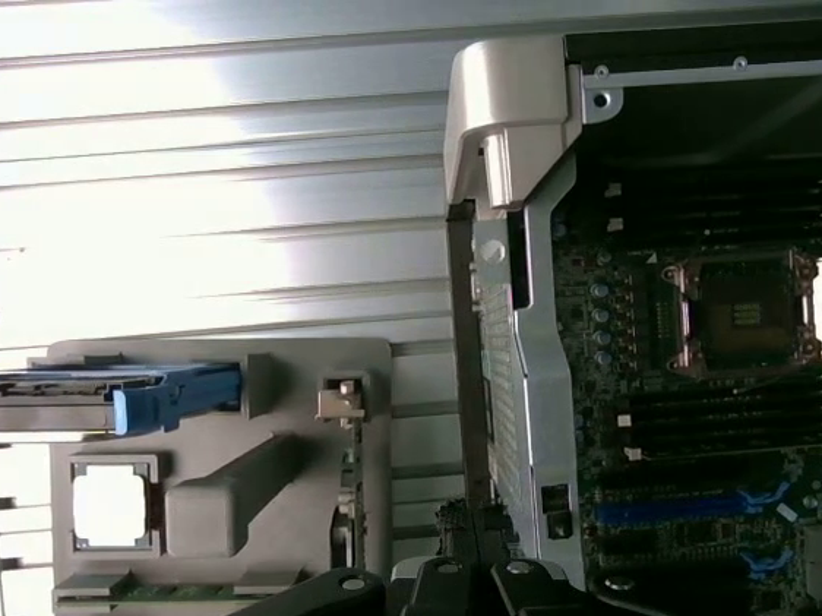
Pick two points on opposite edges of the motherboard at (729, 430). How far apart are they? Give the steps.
Physical size ≈ 26.1 cm
Endpoints: (729, 166), (729, 587)
Size in the image = 587 − 166 = 421 px
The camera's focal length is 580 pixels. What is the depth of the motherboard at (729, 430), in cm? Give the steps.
Depth = focal length × physical size ÷ size in the image = 580 × 26.1 ÷ 421 = 36.0 cm
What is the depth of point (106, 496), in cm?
34.9
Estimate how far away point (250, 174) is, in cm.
36.7
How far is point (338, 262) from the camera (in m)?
0.369
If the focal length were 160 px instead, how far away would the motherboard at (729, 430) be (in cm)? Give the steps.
Depth = focal length × physical size ÷ size in the image = 160 × 26.1 ÷ 421 = 9.9 cm
